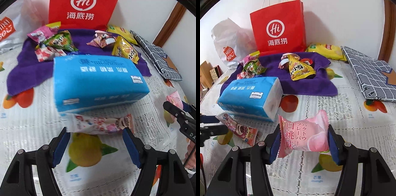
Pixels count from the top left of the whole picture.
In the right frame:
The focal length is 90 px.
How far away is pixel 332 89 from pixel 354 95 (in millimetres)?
63

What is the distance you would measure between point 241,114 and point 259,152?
15.4cm

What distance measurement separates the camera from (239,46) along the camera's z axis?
33.8 centimetres

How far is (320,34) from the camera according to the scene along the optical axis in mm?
389

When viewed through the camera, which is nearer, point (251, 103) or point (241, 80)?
point (251, 103)

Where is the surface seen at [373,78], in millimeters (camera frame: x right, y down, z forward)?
(237, -66, 222)

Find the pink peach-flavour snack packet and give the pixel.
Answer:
[303,134]

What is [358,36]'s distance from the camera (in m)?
0.33

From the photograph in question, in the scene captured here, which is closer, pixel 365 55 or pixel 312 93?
pixel 312 93

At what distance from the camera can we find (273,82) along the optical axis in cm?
18.2

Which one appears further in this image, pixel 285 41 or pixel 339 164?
pixel 285 41

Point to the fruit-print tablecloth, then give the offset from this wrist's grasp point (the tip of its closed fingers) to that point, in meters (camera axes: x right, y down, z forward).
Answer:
[363,135], offset (0.115, 0.029, 0.010)

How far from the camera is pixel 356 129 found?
14.9 centimetres

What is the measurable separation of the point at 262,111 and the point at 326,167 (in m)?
0.14

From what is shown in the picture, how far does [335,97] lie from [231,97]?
24.1 cm

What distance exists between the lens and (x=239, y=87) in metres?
0.18

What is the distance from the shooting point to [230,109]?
174mm

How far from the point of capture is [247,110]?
0.16 metres

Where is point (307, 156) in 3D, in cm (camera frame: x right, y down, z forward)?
(1.5, 9.4, 13.0)
